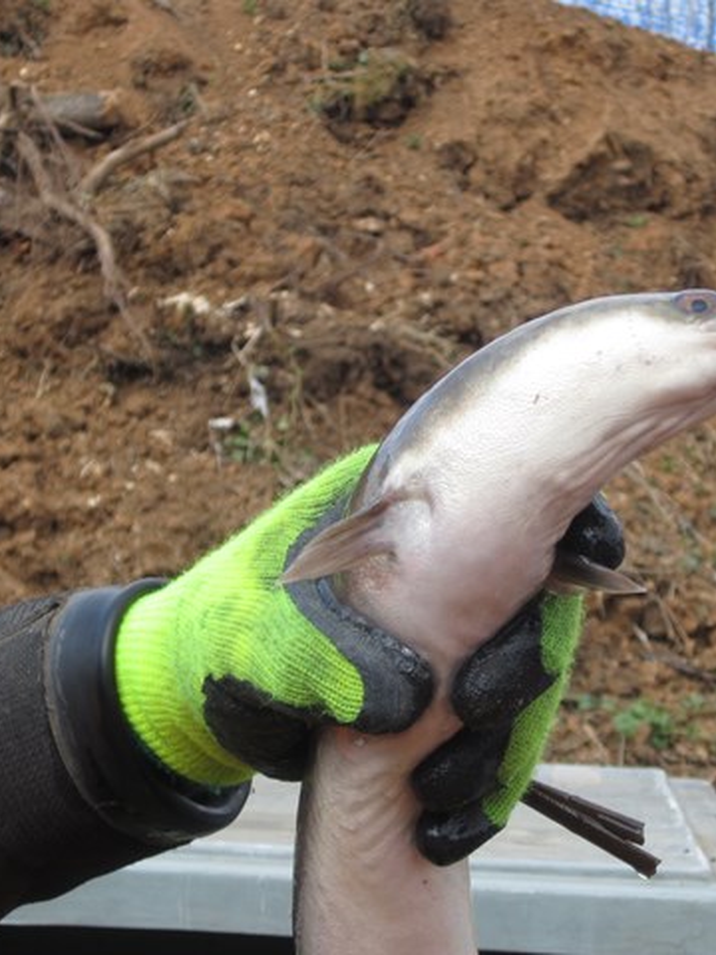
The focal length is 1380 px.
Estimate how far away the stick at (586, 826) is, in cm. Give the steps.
Opposite edges: (530, 781), (660, 861)
Physical span ~ 16.8 cm
Span in pixels = sqrt((660 - 530)**2 + (861 - 781)**2) = 153 px
Distance from the camera = focal length * physical span / span in pixels = 1380 * 16.8 / 153 = 151.5 cm
